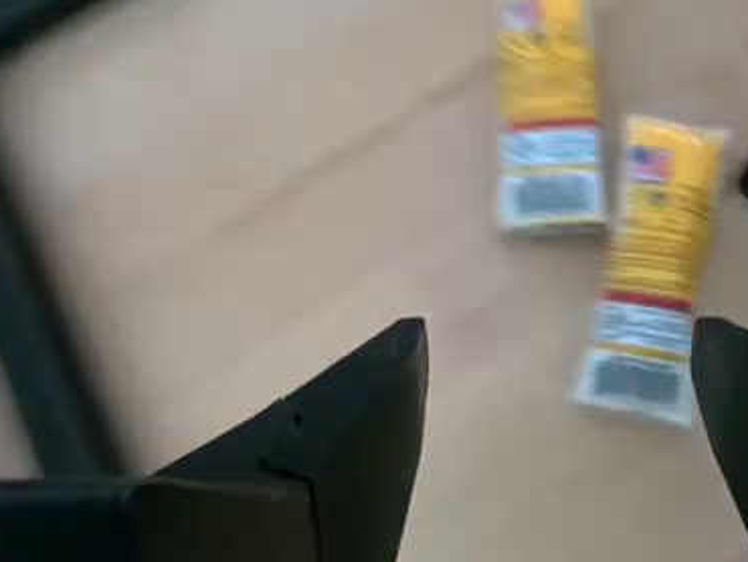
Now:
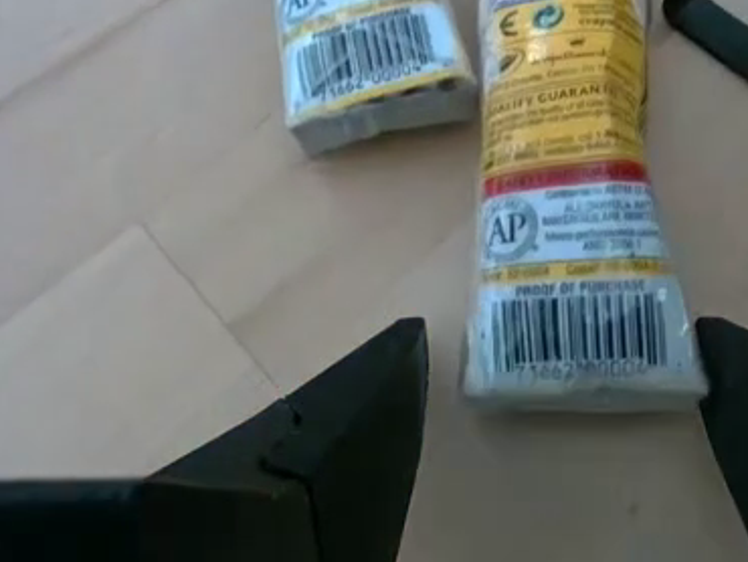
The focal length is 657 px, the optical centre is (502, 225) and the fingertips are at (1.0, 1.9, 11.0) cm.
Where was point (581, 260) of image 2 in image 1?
[645, 349]
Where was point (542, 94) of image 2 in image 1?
[645, 249]
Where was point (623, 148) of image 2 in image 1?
[681, 292]
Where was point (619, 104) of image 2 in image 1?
[685, 264]
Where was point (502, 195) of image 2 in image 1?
[612, 301]
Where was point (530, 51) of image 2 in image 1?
[644, 219]
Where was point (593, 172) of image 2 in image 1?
[662, 303]
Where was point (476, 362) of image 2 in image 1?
[582, 387]
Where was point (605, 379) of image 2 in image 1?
[646, 409]
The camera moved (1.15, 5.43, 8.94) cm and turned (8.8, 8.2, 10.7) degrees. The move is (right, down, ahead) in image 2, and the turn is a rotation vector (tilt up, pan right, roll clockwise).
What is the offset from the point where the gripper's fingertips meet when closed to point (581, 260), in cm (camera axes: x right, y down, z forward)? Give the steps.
In image 1: (645, 349)
Lens distortion: small
Without the rotation = (645, 349) rotated by (-8.8, -8.2, -10.7) degrees = (583, 432)
Disparity in y = 432 - 260 = 172 px
Pixels from centre = 432 - 225 = 207 px
Depth = (focal length * move down - pixels from centre * move ahead) / disparity = (657 * 5.43 - 207 * 8.94) / 172 = (3567.51 - 1850.58) / 172 = 1716.93 / 172 = 10.0 cm
Right of the camera = (x - centre x) * depth / focal length = (581 - 502) * 10.0 / 657 = 1.2 cm
Down from the camera = (y - centre y) * depth / focal length = (260 - 225) * 10.0 / 657 = 0.5 cm
From the fingertips = (right, down, depth) - fingertips = (1.2, 0.5, 10.0) - (1.0, 1.9, 11.0) = (0.2, -1.4, -1.0) cm
If I closed now, would that point be between the fingertips? maybe
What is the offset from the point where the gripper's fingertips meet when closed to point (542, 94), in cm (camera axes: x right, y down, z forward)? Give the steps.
In image 1: (645, 249)
Lens distortion: small
Without the rotation = (645, 249) rotated by (-8.8, -8.2, -10.7) degrees = (562, 331)
Disparity in y = 331 - 94 = 237 px
Pixels from centre = 331 - 225 = 106 px
Depth = (focal length * move down - pixels from centre * move ahead) / disparity = (657 * 5.43 - 106 * 8.94) / 237 = (3567.51 - 947.64) / 237 = 2619.87 / 237 = 11.1 cm
Right of the camera = (x - centre x) * depth / focal length = (542 - 502) * 11.1 / 657 = 0.7 cm
Down from the camera = (y - centre y) * depth / focal length = (94 - 225) * 11.1 / 657 = -2.2 cm
From the fingertips = (right, down, depth) - fingertips = (0.7, -2.2, 11.1) - (1.0, 1.9, 11.0) = (-0.3, -4.1, 0.1) cm
If I closed now, would that point be between the fingertips? no
